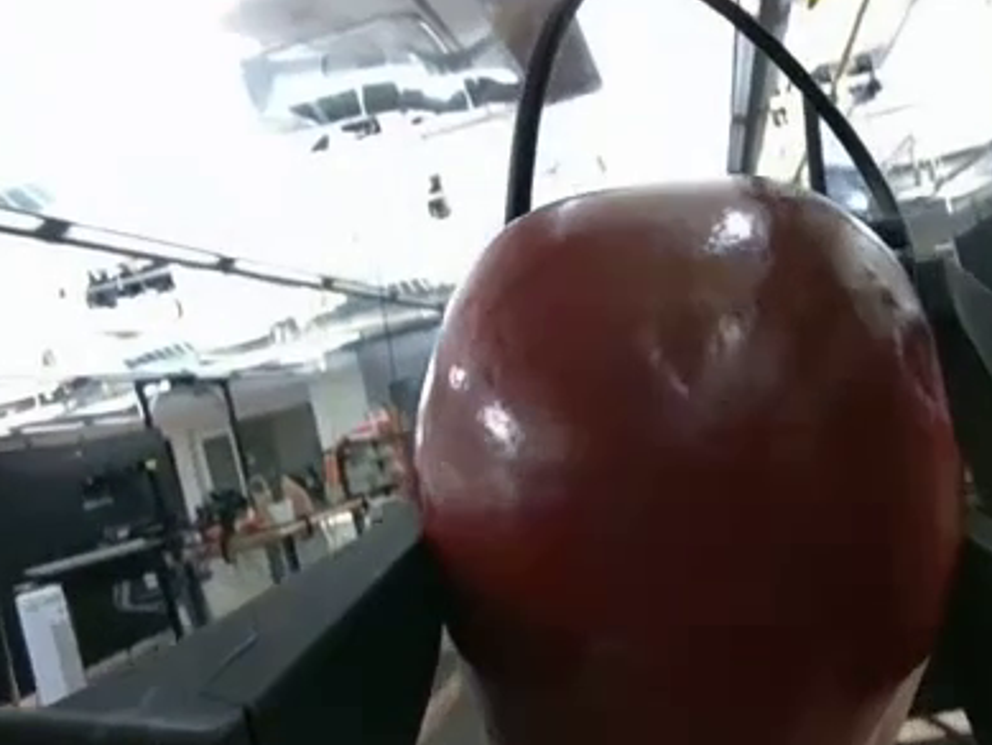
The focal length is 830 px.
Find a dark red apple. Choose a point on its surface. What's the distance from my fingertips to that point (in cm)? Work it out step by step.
Where the fingertips would meet: at (690, 542), depth ≈ 11.0 cm
Dark red apple: at (689, 465), depth ≈ 8.2 cm
Forward = object depth − fingertip depth = 8.2 − 11.0 = -2.8 cm
Right of the fingertips ≈ -0.3 cm
Down from the fingertips ≈ -1.2 cm
Straight-line distance = √(forward² + right² + down²) = √((-2.8)² + (-0.3)² + (-1.2)²) = 3.1 cm
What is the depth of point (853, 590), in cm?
8.3
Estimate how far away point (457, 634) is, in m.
0.10
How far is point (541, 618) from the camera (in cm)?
8.6
